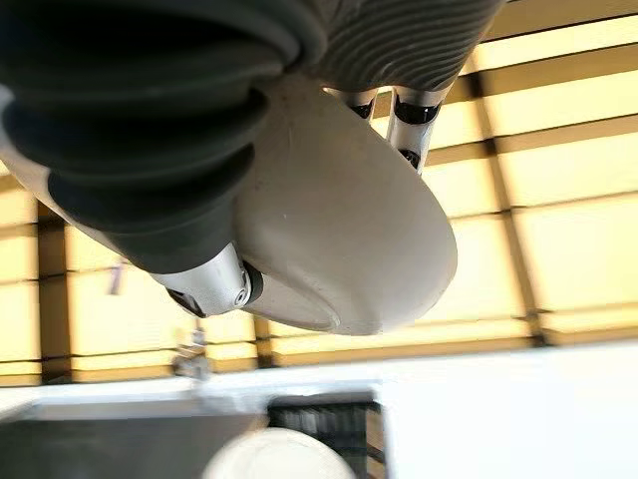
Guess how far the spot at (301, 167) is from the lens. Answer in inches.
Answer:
4.7 inches
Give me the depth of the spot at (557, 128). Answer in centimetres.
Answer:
66.2 centimetres
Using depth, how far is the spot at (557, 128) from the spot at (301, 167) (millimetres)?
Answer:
787 millimetres
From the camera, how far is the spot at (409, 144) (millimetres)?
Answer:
140 millimetres
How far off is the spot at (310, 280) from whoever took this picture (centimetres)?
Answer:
13.3 centimetres
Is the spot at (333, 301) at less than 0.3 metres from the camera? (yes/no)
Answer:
Yes
